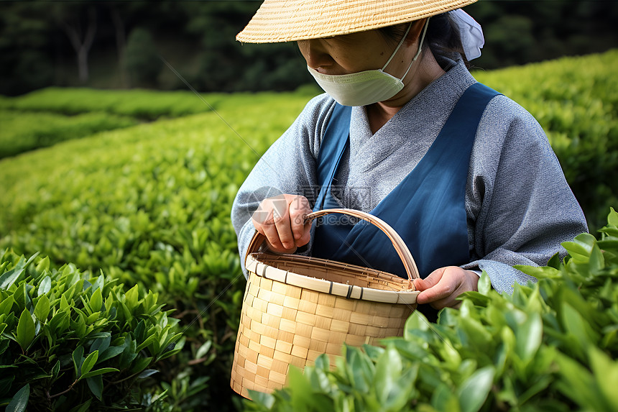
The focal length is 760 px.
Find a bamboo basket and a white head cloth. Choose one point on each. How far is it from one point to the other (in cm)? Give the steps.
Bamboo basket: pixel (315, 309), depth: about 101.3 cm
White head cloth: pixel (468, 34), depth: about 122.4 cm
Offset across the image: about 48.2 cm
Depth offset = 122.4 - 101.3 = 21.1 cm
Straight-line distance = sqrt(offset across the image^2 + depth offset^2) = sqrt(48.2^2 + 21.1^2) = 52.6 cm
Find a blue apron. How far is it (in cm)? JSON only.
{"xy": [409, 200], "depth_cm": 114.1}
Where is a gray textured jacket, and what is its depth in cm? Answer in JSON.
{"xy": [386, 155], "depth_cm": 120.2}
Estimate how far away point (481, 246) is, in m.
1.196
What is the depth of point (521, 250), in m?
1.136
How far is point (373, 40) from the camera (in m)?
1.115
